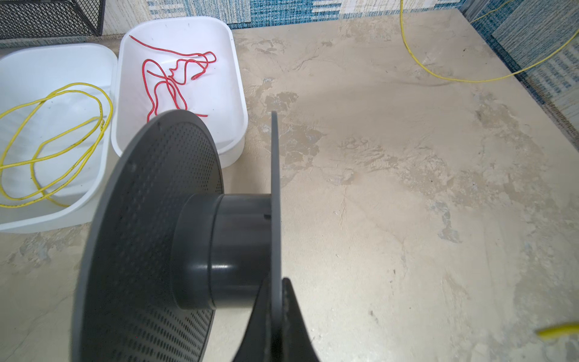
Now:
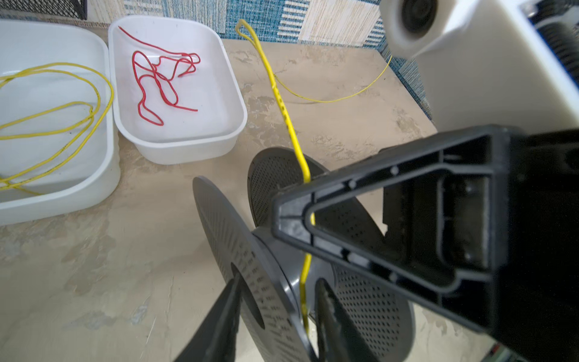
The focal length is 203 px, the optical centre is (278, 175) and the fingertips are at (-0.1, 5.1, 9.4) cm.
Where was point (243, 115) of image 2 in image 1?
[243, 119]
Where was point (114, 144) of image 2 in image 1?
[108, 158]
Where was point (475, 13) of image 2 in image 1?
out of view
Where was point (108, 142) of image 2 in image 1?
[102, 157]
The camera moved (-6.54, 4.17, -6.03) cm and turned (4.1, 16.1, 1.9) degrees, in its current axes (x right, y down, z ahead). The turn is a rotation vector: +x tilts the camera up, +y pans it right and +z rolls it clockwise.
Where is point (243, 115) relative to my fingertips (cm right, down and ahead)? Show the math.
In image 1: (243, 119)
Lens distortion: small
Corrected for the turn = (243, 119) rotated by (-4.1, -16.1, -1.9) degrees = (179, 132)
Shift in x = 179 − 243 = -64 px
Pixels from centre = 179 − 278 = -99 px
Depth = (focal length × move right − pixels from centre × move ahead) / shift = (203 × (-6.54) − (-99) × (-6.03)) / (-64) = (-1327.62 − 596.97) / (-64) = -1924.59 / (-64) = 30.1 cm
Right of the camera ≈ -5.1 cm
Down from the camera ≈ -8.3 cm
Offset = (right, down, depth) − fingertips = (-5.1, -8.3, 30.1) − (-0.1, 5.1, 9.4) = (-5.0, -13.4, 20.7) cm
Between the fingers? no
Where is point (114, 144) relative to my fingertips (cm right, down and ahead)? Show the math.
In image 1: (108, 158)
Lens distortion: small
Corrected for the turn = (108, 158) rotated by (-4.1, -16.1, -1.9) degrees = (-23, 178)
Shift in x = -23 − 114 = -137 px
Pixels from centre = -23 − 278 = -301 px
Depth = (focal length × move right − pixels from centre × move ahead) / shift = (203 × (-6.54) − (-301) × (-6.03)) / (-137) = (-1327.62 − 1815.03) / (-137) = -3142.65 / (-137) = 22.9 cm
Right of the camera ≈ -18.4 cm
Down from the camera ≈ -3.3 cm
Offset = (right, down, depth) − fingertips = (-18.4, -3.3, 22.9) − (-0.1, 5.1, 9.4) = (-18.3, -8.4, 13.5) cm
Between the fingers? no
